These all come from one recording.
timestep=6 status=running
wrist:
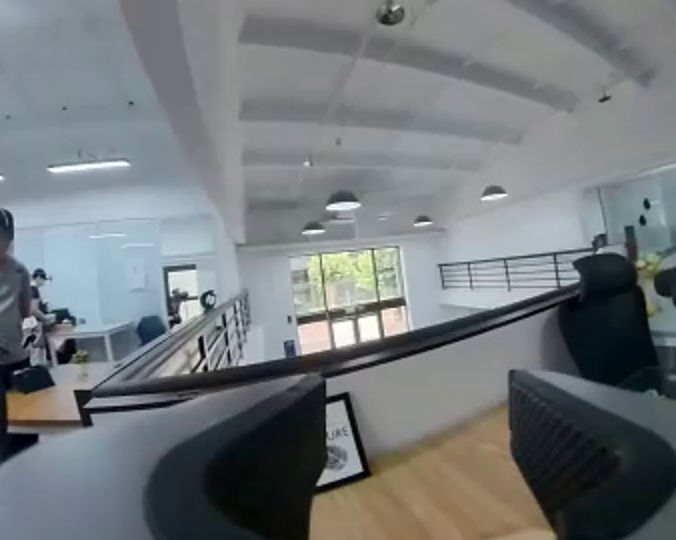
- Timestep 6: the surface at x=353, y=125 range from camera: 4.6 m.
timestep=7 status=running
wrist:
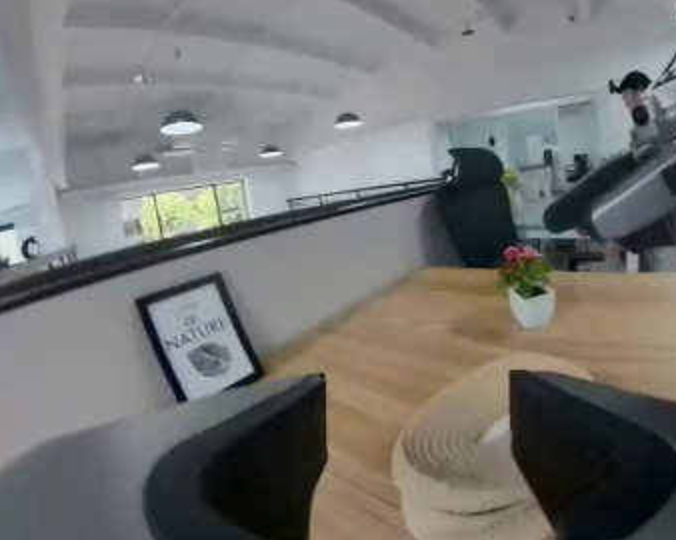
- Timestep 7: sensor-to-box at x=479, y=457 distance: 0.2 m.
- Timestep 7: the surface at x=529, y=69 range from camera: 3.8 m.
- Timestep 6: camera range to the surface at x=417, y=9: 2.3 m.
